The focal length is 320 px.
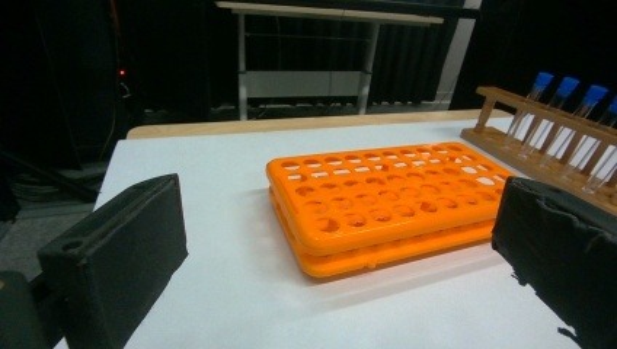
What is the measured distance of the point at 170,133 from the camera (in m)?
0.498

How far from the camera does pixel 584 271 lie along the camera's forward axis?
0.064 meters

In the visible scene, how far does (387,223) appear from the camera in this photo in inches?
9.42

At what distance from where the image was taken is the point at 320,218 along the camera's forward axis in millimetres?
238

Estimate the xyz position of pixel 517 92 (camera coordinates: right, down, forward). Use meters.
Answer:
(0.855, -0.340, 1.284)

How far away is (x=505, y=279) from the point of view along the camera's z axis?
264mm

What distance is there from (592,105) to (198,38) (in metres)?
1.531

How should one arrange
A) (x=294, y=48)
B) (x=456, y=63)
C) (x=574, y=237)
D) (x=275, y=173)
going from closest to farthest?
(x=574, y=237), (x=275, y=173), (x=294, y=48), (x=456, y=63)

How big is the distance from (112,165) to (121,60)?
1.754m

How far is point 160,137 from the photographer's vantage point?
1.577 feet

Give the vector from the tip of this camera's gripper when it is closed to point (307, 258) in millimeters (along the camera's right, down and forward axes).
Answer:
(-10, 54, 121)

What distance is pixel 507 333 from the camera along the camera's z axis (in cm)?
22.1

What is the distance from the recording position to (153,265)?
0.074 metres

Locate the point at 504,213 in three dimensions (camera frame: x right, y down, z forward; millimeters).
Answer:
(54, 10, 86)

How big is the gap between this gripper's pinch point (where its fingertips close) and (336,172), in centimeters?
19.2

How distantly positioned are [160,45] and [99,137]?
25.04 inches

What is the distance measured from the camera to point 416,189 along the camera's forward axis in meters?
0.286

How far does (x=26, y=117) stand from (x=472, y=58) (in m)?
1.839

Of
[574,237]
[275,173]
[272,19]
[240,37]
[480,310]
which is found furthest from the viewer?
[272,19]

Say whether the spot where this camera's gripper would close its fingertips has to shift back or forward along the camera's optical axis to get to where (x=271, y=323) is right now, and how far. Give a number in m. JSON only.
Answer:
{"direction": "forward", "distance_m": 0.099}

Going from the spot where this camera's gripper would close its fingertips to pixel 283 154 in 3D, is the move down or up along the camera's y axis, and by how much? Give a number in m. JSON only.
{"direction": "up", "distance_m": 0.035}

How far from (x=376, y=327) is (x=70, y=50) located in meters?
1.413

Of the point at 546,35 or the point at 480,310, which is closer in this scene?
the point at 480,310

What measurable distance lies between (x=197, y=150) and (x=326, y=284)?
261 millimetres

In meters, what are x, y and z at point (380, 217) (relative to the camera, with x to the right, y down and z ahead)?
(0.058, 0.034, 0.255)

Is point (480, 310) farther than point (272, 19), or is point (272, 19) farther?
point (272, 19)

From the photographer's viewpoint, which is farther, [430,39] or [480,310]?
[430,39]
